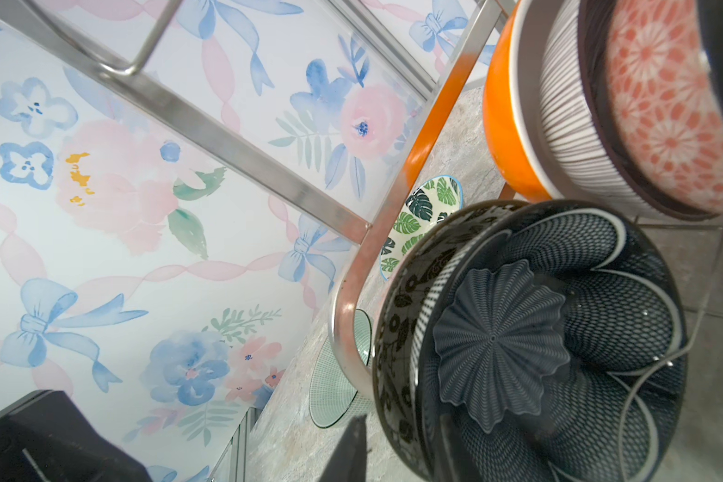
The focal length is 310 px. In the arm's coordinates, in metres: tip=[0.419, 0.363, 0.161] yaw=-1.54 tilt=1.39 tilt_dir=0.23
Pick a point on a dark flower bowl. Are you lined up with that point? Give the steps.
Dark flower bowl: at (556, 338)
Where the gripper would land if lowered vertically: (517, 478)
Offset right in the image ≈ 0.032 m
Offset up in the image ≈ 0.052 m
Image right, in the arm's axes = (cos(yaw), sin(yaw)) = (cos(-1.54), sin(-1.54)) = (0.031, -1.000)
Image up, in the arm's axes = (-sin(yaw), cos(yaw)) = (1.000, 0.031)
Move = offset right × image right + offset up × image up = 0.032 × (0.031, -1.000) + 0.052 × (1.000, 0.031) = (0.053, -0.030) m
Goal = tip + move = (0.419, 0.363) + (0.053, -0.030) = (0.472, 0.333) m
Distance to move = √(0.053² + (-0.030)²) = 0.061 m
Lined up (within 0.02 m)? 0.061 ≥ 0.02, so no
